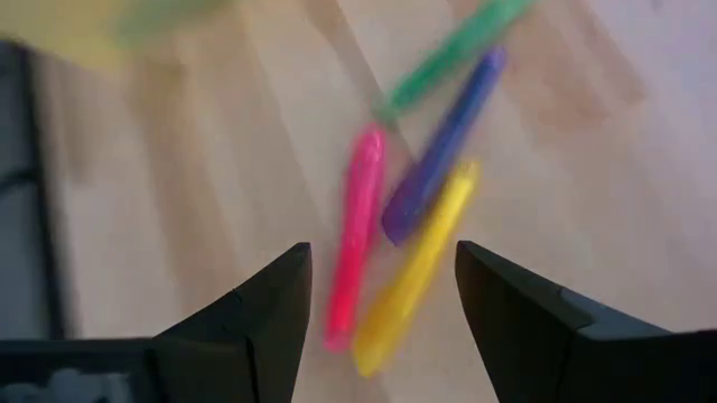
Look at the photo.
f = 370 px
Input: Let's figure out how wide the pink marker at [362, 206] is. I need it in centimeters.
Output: 1.1 cm
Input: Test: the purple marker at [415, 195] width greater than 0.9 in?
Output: No
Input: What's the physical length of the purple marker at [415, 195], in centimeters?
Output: 9.1 cm
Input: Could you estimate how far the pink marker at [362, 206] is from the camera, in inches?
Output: 5.9 in
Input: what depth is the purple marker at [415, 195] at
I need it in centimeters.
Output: 14.6 cm
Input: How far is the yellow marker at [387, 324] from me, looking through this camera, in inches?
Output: 5.3 in
